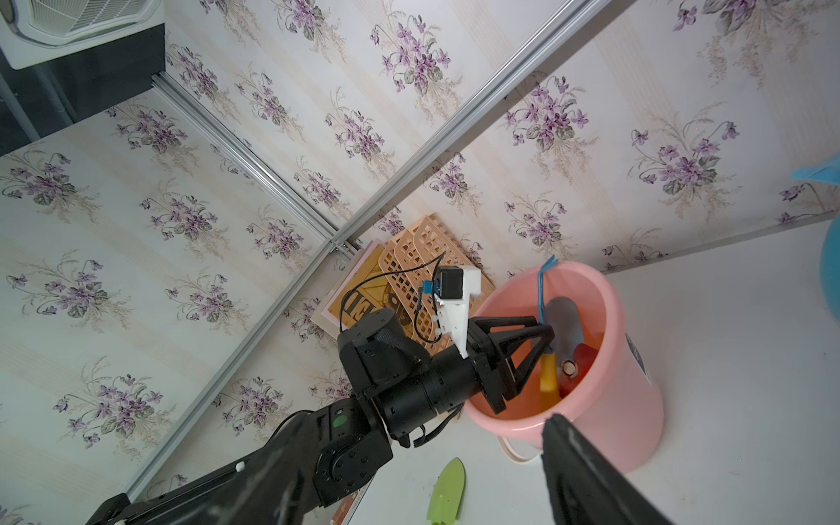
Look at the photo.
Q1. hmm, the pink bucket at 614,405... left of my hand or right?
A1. Right

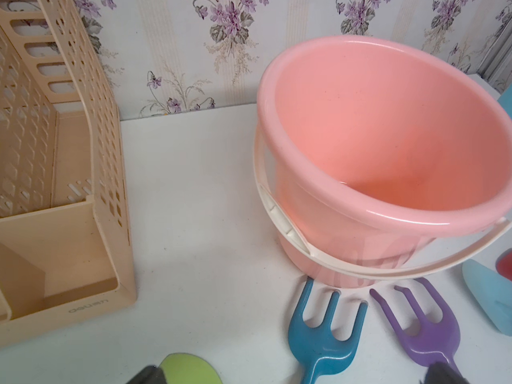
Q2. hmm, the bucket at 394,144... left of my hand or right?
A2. Right

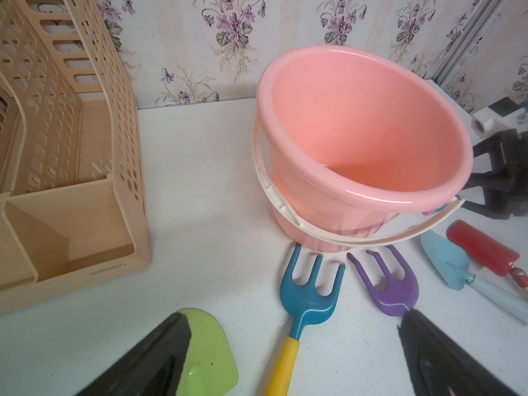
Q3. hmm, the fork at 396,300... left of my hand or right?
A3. Right

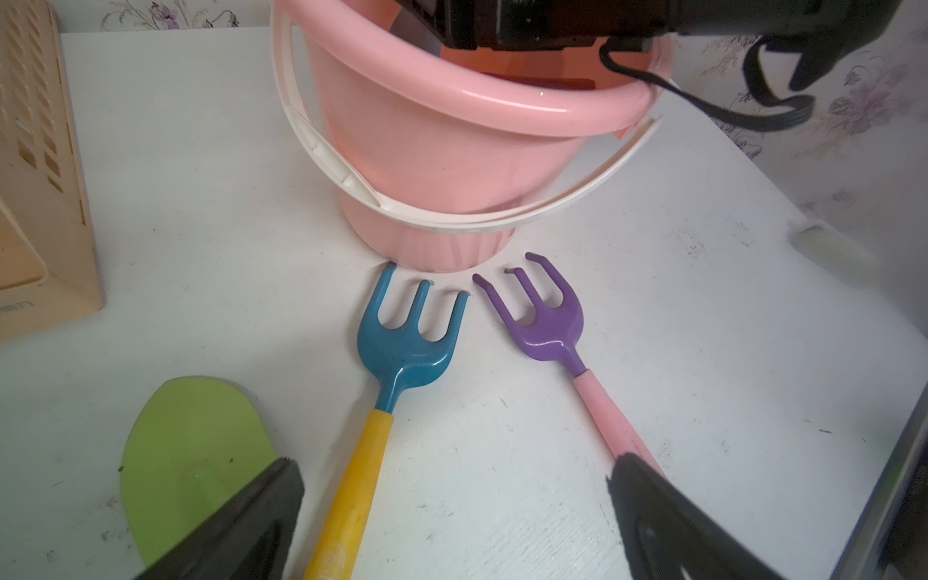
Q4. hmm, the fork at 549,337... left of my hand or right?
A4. Right

